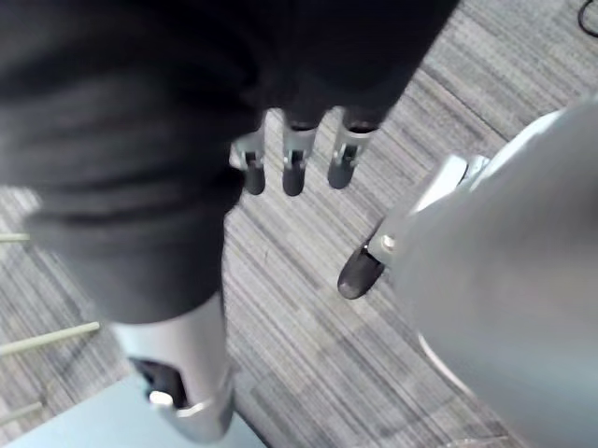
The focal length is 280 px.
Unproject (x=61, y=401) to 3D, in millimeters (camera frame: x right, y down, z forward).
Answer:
(-677, 494, 816)

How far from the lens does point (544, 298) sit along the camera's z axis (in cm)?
8.4

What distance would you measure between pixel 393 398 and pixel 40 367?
998 mm

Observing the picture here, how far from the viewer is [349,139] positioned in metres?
0.13

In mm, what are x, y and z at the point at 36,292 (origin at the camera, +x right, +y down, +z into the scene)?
(-742, 170, 815)

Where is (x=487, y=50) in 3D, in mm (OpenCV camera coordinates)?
(349, -327, 494)

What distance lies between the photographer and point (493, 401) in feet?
0.35

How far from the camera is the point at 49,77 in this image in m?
0.04

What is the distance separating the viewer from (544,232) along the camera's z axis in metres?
0.09

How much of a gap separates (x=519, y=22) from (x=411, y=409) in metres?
0.74

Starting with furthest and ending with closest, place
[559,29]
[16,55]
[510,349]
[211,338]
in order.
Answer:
[559,29] → [510,349] → [211,338] → [16,55]

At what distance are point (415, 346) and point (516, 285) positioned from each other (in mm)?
523

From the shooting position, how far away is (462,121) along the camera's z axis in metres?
0.51

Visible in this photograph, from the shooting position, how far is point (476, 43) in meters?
0.50

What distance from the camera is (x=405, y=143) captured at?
0.53 meters

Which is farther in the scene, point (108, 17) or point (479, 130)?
point (479, 130)

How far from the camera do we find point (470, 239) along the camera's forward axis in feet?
0.37

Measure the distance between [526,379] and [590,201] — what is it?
5.9 cm

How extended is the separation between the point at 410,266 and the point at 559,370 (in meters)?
0.10

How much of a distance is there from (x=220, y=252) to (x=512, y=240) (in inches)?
3.76

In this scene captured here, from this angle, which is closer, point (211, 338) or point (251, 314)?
point (211, 338)

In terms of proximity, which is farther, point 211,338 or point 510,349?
point 510,349

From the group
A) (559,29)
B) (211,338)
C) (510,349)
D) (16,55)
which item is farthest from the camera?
(559,29)
